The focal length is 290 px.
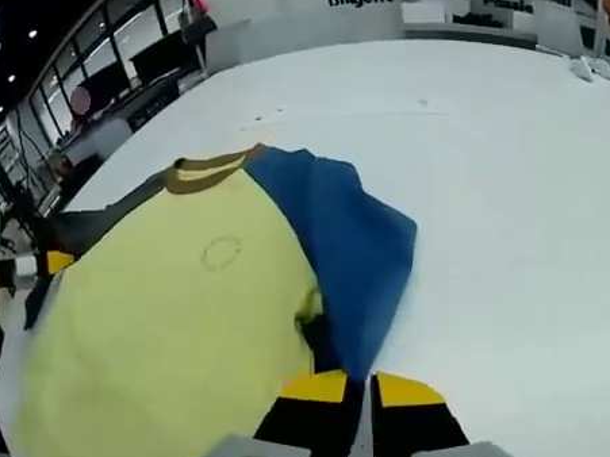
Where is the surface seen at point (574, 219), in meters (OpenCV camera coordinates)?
(0.197, -0.010, 0.141)

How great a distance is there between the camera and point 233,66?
1938 millimetres

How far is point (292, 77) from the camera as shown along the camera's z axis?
54.5 centimetres

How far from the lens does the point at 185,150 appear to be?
39.9cm

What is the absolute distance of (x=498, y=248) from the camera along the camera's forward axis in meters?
0.149

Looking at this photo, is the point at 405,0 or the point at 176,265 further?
the point at 405,0

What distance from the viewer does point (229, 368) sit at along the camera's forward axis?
14.1 cm

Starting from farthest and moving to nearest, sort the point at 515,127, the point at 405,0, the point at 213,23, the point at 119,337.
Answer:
the point at 213,23 → the point at 405,0 → the point at 515,127 → the point at 119,337

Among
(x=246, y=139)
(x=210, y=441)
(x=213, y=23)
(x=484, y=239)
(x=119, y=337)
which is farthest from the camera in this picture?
(x=213, y=23)

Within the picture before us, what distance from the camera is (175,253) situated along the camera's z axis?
0.734 feet

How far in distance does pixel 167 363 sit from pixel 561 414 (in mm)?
225

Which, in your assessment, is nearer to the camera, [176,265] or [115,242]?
[176,265]

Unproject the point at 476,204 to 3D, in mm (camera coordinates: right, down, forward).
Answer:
(123, -19, 179)

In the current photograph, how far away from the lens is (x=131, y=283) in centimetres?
21.5

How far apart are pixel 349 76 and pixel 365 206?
39.7 centimetres

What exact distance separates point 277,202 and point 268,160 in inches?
2.75

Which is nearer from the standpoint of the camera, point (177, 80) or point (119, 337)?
point (119, 337)

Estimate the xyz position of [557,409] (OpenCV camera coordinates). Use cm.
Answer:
(11.6, 8.7, 7.3)

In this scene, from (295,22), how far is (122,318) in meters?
2.522

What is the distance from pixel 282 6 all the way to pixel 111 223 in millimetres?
2398

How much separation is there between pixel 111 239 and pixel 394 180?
1.021 ft

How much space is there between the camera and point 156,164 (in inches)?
15.88

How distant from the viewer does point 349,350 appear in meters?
0.117
